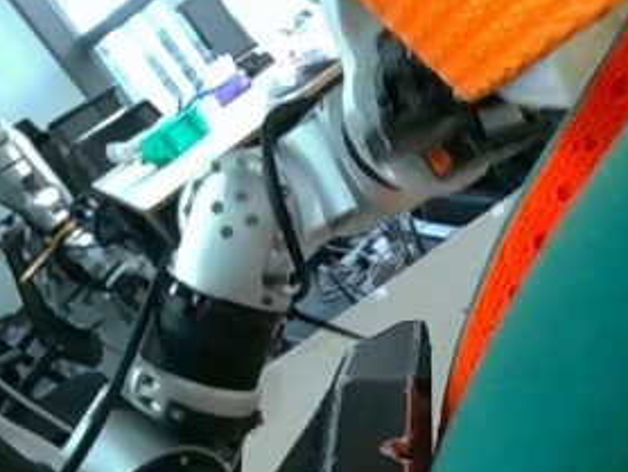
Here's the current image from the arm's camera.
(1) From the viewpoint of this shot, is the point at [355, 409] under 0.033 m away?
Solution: Nope
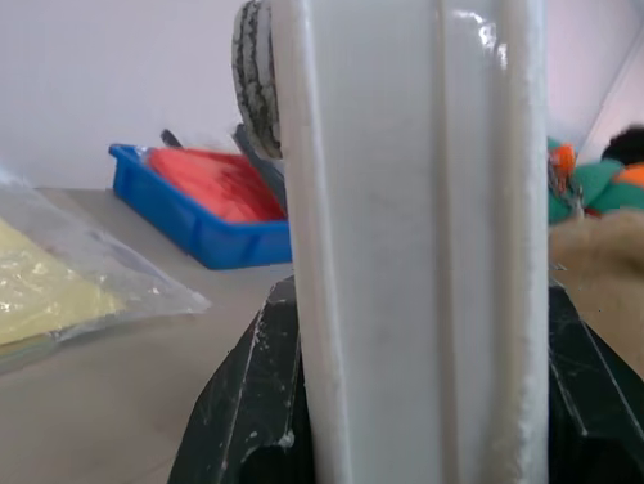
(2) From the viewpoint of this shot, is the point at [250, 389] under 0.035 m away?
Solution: Nope
